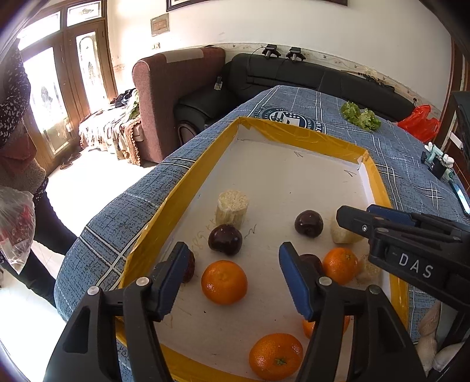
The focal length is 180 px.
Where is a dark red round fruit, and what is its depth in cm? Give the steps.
Location: (226, 239)
Edge pixels: (210, 233), (241, 244)
Apparent size = √((241 − 210)² + (244 − 233)²) = 33 px
True size ≈ 2.8 cm
Depth = focal length × true size ÷ apparent size = 180 × 2.8 ÷ 33 = 15.3 cm
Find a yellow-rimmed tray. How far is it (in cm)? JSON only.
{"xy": [289, 170], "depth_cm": 24.1}
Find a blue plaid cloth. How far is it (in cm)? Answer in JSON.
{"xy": [95, 260], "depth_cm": 13.4}
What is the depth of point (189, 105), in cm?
112.1
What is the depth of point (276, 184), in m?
0.222
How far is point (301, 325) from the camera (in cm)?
11.1
